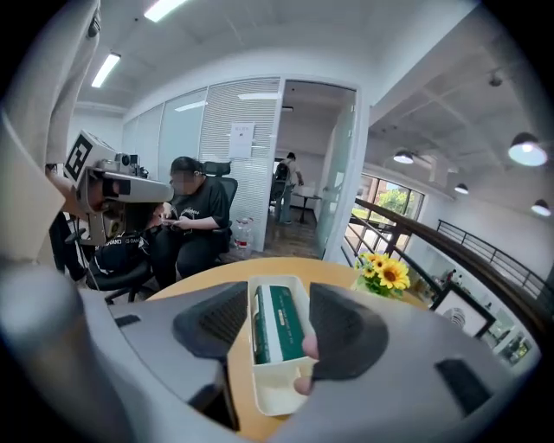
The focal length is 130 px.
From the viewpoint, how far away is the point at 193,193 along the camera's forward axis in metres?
0.79

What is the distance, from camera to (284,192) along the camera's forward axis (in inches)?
102.56

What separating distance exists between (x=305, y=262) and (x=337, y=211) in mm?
1103

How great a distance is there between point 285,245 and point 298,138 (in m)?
2.99

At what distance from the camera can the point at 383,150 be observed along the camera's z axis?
293.2 centimetres

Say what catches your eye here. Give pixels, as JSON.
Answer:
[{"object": "container", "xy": [277, 394]}, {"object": "packet", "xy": [282, 321]}]

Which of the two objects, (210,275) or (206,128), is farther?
(206,128)

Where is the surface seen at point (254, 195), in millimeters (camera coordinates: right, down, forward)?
(-290, -299, 1532)

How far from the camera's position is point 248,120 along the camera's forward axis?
1.27 m

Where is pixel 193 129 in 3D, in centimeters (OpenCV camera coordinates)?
(-117.4, -125.8, 140.7)

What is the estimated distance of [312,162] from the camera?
3.53m

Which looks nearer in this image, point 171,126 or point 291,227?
point 171,126

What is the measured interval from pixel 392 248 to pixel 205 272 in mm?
1087

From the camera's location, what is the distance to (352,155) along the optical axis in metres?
1.18

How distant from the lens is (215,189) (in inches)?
32.39

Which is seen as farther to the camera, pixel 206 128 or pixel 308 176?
pixel 308 176

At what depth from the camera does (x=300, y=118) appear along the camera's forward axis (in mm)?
3052

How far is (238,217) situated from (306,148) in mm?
2934
